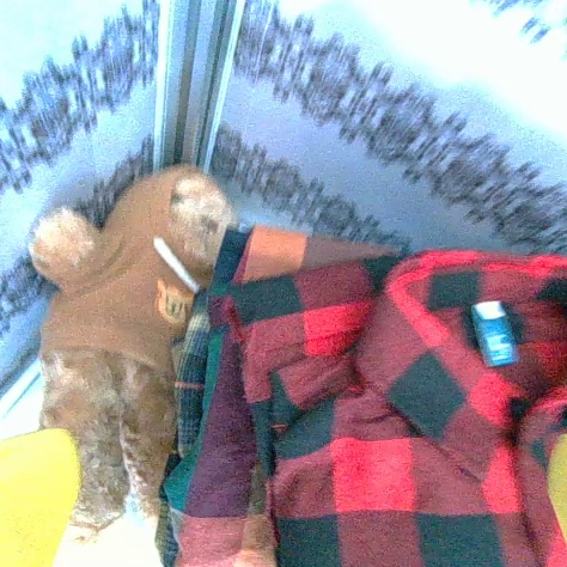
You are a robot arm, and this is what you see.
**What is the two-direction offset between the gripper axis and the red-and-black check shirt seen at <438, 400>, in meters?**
0.059m right; 0.076m down.

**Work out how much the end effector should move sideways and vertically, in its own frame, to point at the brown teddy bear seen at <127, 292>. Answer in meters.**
0.135m left; 0.083m down.

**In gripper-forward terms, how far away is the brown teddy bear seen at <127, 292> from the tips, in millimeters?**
232mm.

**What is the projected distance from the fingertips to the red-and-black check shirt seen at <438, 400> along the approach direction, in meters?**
0.108m.

